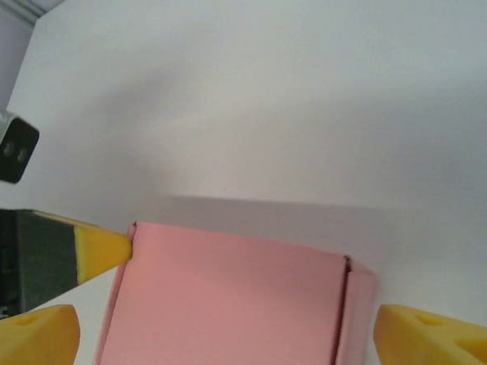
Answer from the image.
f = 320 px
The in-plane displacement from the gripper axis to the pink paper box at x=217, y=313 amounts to 0.6 cm left and 4.8 cm down.
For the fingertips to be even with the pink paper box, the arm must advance 4.8 cm.
